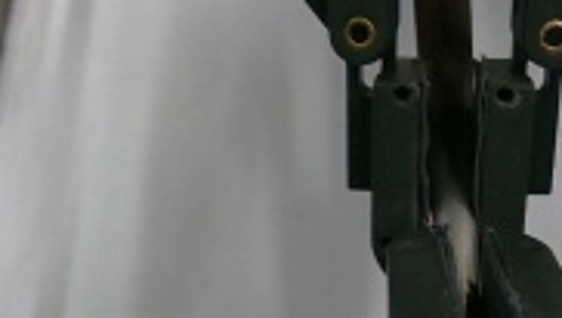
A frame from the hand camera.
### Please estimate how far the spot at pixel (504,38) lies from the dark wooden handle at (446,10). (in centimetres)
Approx. 13 centimetres

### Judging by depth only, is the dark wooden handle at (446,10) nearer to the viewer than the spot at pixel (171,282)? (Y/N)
Y

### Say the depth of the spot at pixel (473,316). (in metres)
Approx. 0.09 metres

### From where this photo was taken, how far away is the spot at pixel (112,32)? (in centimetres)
Approx. 26 centimetres

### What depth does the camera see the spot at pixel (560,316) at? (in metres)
Approx. 0.07 metres

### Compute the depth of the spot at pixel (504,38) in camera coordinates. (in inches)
Approx. 9 inches

